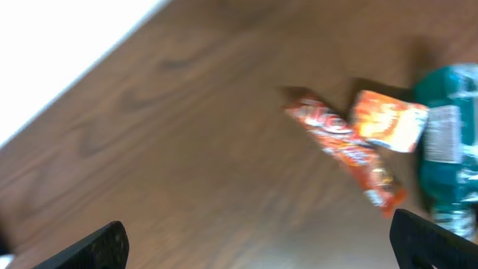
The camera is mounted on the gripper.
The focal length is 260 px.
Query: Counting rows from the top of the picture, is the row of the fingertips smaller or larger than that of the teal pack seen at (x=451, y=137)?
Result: larger
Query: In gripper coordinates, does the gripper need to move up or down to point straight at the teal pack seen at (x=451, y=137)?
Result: down
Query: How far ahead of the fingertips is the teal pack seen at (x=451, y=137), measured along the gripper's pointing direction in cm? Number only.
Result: 16.6
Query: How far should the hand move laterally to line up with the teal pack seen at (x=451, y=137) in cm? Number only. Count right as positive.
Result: 19.8
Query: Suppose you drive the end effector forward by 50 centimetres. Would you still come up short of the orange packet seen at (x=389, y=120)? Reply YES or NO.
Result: NO
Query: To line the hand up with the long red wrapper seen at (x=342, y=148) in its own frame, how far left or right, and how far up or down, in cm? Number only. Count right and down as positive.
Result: [10.5, 6.1]
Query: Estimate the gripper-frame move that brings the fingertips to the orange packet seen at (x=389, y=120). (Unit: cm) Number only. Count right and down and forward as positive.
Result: [15.4, 2.7, 20.6]
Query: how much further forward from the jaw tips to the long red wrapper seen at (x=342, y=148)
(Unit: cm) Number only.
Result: 20.4
